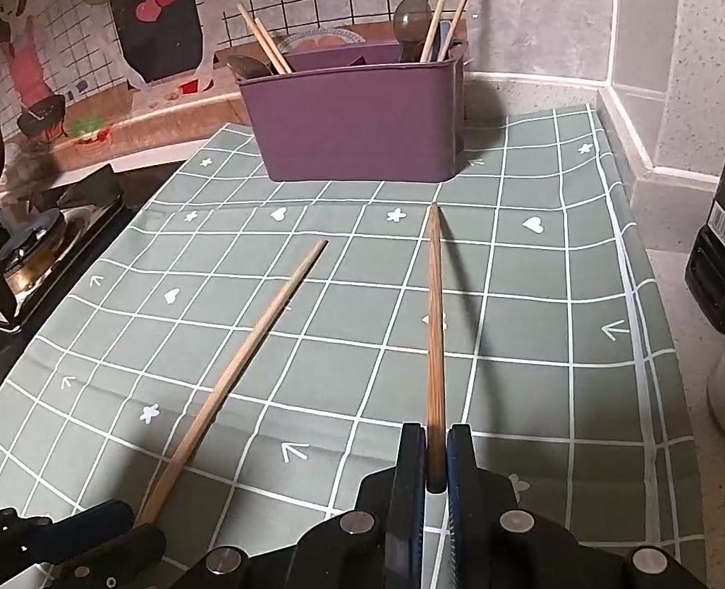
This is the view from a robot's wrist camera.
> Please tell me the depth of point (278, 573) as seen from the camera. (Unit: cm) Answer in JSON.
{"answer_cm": 6.6}
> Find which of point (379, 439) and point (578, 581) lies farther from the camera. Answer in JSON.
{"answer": "point (379, 439)"}
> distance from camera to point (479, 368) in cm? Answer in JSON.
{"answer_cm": 21.0}
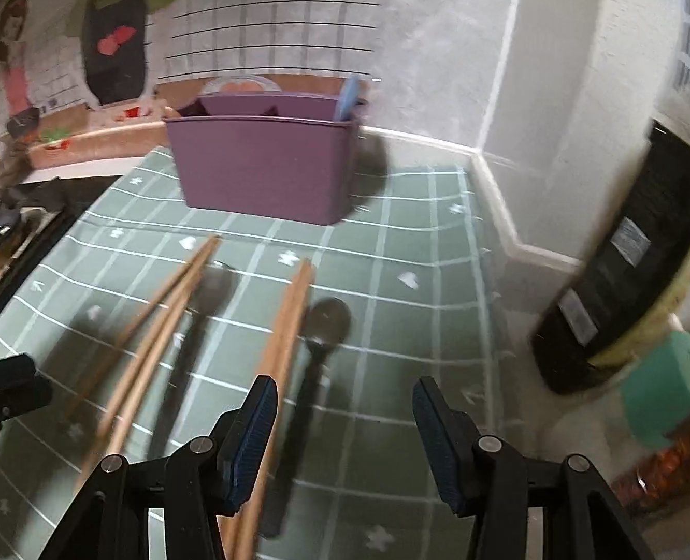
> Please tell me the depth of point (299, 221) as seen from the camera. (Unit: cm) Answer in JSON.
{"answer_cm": 30.4}
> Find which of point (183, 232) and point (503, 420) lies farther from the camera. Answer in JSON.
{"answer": "point (183, 232)"}
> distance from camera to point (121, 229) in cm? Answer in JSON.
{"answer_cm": 27.9}
